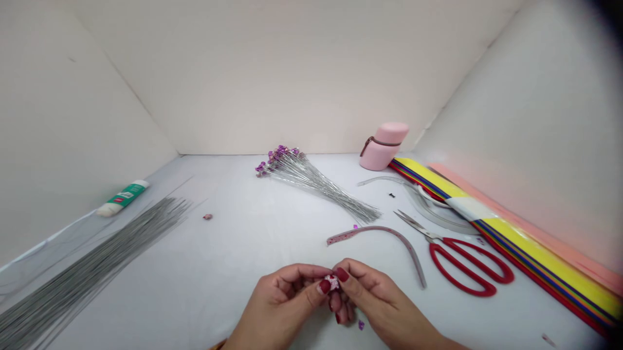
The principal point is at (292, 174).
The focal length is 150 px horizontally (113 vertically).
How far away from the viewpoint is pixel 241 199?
336 millimetres

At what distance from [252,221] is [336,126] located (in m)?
0.972

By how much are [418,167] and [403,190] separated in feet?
0.385

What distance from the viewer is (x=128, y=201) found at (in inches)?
12.96

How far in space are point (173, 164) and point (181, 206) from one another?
22.9cm

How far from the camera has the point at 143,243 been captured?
25.4 centimetres

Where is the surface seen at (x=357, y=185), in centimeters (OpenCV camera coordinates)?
(16.1, 3.5, 37.8)

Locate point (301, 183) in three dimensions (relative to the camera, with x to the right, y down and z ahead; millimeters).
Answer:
(20, 28, 375)

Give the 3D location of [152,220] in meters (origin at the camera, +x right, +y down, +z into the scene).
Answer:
(-0.270, 0.117, 0.290)

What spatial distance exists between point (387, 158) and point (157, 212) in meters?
0.573

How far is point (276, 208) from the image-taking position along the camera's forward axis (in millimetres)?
315

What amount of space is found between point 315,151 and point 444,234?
0.568m

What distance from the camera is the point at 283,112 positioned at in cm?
135.2

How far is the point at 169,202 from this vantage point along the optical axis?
328 mm

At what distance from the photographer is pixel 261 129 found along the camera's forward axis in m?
1.007

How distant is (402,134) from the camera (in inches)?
14.44

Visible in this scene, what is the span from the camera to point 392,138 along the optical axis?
0.373 metres

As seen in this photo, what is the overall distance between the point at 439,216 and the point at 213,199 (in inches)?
18.73

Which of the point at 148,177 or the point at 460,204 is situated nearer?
the point at 460,204
